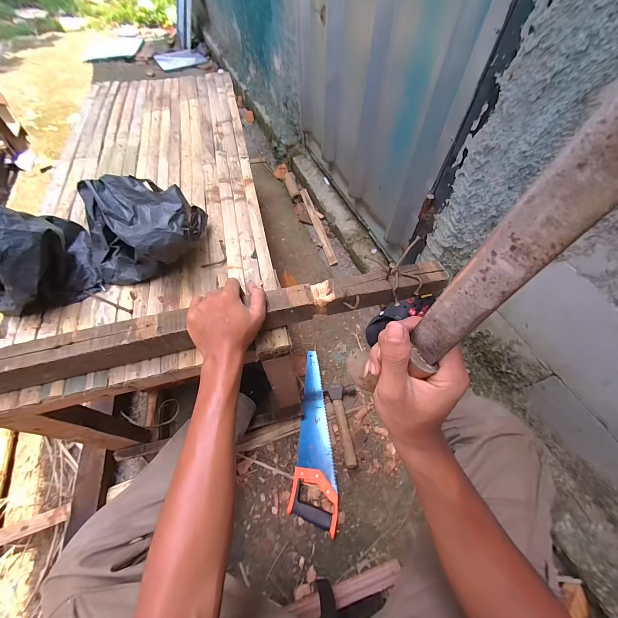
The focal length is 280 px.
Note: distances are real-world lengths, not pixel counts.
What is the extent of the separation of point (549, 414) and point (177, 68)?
2982 millimetres

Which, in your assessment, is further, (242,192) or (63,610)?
(242,192)

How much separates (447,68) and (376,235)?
20.64 inches

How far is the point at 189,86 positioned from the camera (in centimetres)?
95.1

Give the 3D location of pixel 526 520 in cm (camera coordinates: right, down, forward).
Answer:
(32.3, 31.4, 41.6)

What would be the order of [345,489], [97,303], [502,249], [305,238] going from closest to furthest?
1. [502,249]
2. [97,303]
3. [345,489]
4. [305,238]

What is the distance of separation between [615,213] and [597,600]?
0.77 meters

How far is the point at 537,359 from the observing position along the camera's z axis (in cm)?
61.9

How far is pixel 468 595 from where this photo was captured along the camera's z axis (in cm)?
26.2

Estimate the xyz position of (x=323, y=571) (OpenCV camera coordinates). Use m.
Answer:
(0.033, 0.590, 0.629)

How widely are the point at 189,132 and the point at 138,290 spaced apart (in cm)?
55.3

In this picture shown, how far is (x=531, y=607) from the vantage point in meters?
0.24

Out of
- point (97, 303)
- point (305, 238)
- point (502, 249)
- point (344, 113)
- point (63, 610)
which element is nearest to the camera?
point (502, 249)

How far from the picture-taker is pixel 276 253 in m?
1.14

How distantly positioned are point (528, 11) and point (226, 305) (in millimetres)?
631

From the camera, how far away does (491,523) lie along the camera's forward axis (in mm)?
262

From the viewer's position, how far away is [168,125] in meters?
0.81

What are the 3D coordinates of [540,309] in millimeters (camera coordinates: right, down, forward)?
(477, 0, 577)

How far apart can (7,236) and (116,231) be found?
134 mm

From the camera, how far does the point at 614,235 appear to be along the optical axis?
0.43 metres

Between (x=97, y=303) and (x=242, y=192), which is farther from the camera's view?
(x=242, y=192)

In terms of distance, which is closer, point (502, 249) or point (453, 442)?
point (502, 249)

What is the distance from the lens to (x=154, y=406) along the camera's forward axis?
0.76 meters
